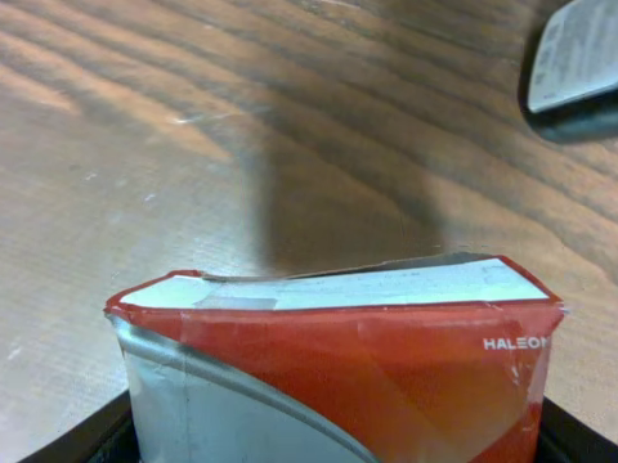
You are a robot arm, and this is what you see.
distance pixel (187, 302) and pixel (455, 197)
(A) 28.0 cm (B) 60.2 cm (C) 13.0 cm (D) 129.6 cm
(C)
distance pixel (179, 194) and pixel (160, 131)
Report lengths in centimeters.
2.5 cm
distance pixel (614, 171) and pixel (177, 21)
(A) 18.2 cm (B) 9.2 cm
(A)
